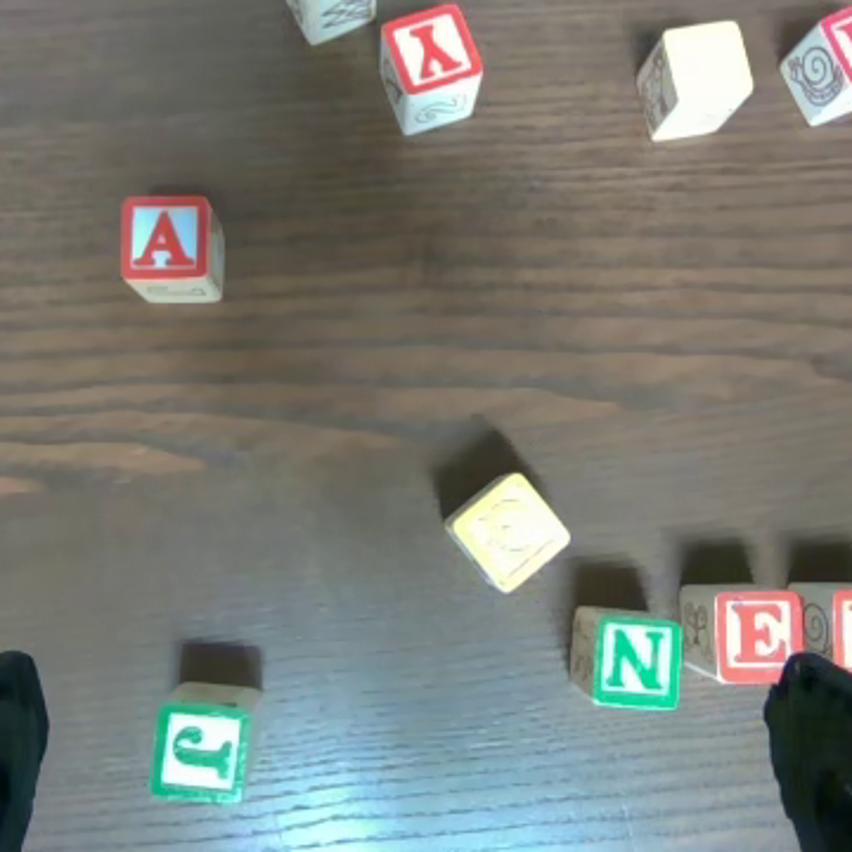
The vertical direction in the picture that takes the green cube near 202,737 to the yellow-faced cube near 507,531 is up.
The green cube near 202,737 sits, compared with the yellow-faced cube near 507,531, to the left in the photo.
